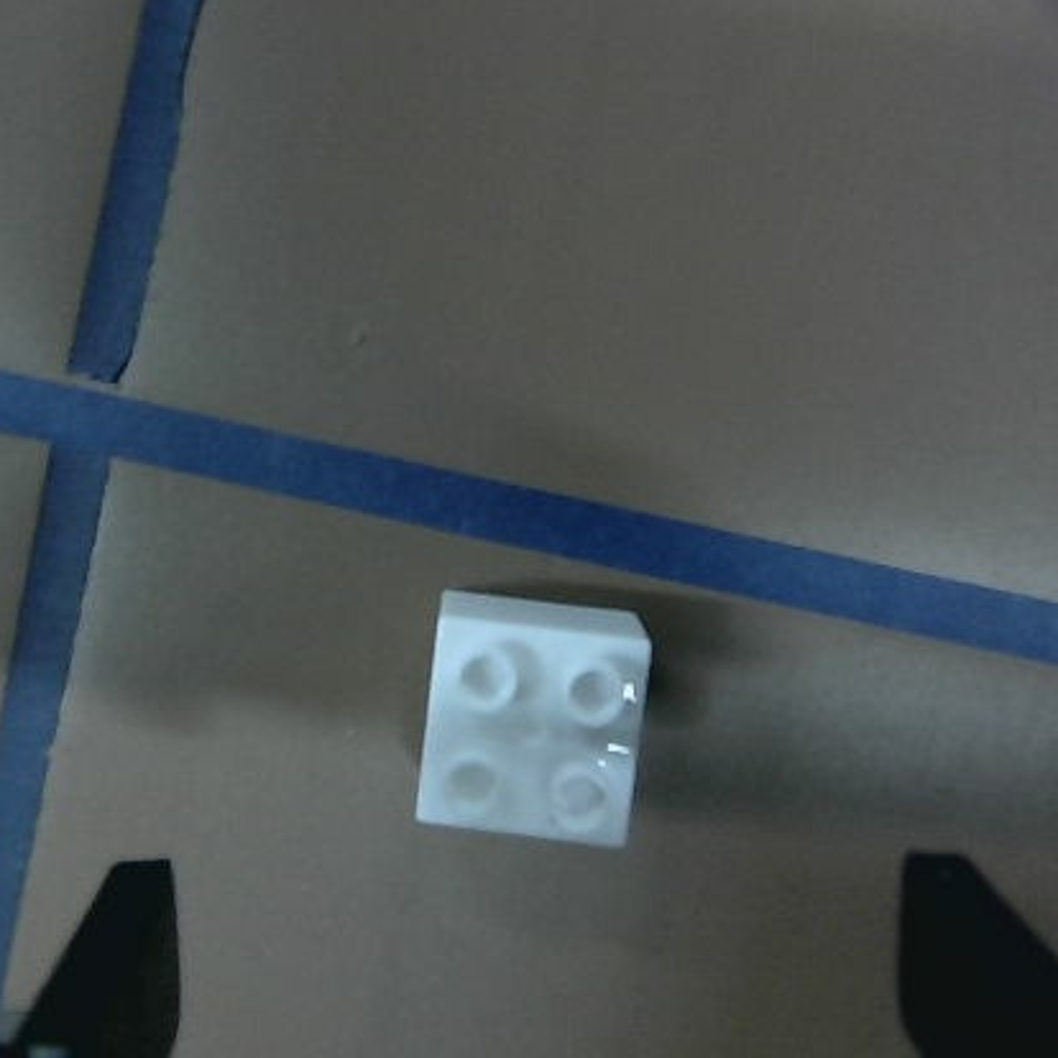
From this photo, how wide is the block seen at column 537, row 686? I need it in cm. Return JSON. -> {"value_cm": 3.1}
